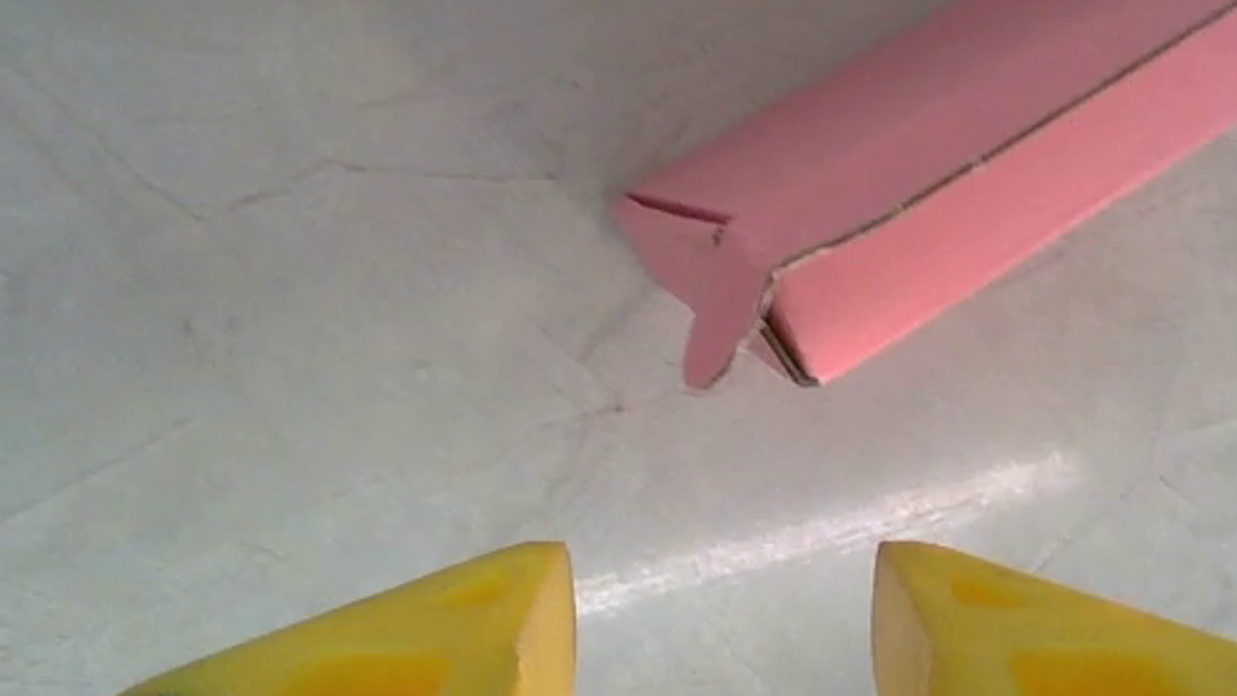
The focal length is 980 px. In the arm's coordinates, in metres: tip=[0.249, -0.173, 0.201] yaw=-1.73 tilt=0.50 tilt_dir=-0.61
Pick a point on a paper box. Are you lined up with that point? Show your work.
Paper box: pixel (906, 180)
Where the gripper would land: (567, 345)
Gap right in the picture: about 0.036 m
Gap up in the picture: about 0.040 m
Picture right, in the arm's axes = (cos(yaw), sin(yaw)) = (cos(-1.73), sin(-1.73)) = (-0.159, -0.987)
Picture up, in the arm's axes = (-sin(yaw), cos(yaw)) = (0.987, -0.159)
Move = gap right * picture right + gap up * picture up = 0.036 * (-0.159, -0.987) + 0.040 * (0.987, -0.159) = (0.034, -0.042) m
Target = tip + move = (0.249, -0.173) + (0.034, -0.042) = (0.283, -0.215) m
Length of the move = sqrt(0.034^2 + (-0.042)^2) = 0.054 m
Lined up (within 0.02 m)? 0.054 >= 0.02, so no
